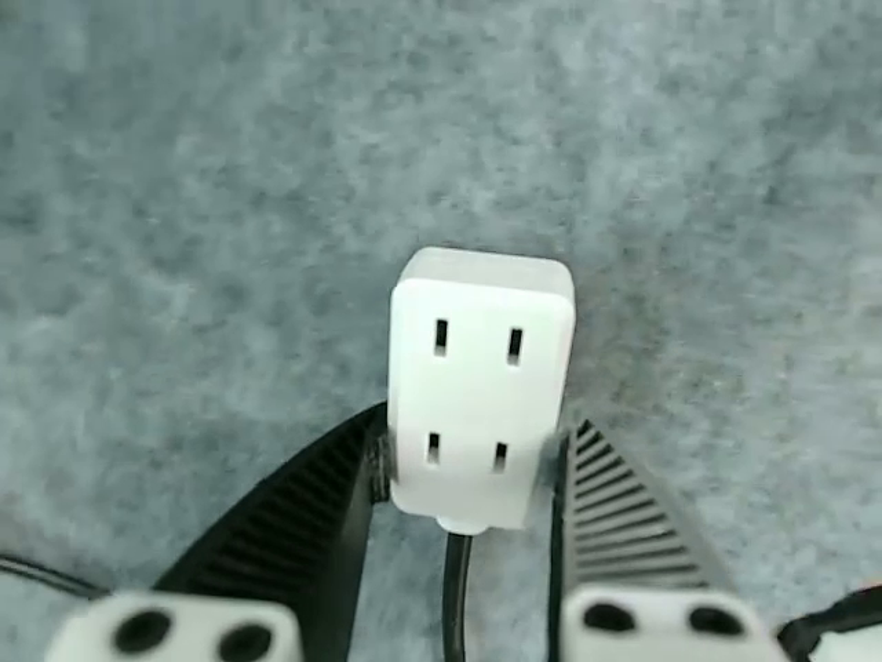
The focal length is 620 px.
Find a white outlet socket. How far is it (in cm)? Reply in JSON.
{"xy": [481, 359], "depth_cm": 10.5}
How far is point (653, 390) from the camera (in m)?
0.12
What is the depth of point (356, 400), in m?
0.13
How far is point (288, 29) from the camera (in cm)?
10.0
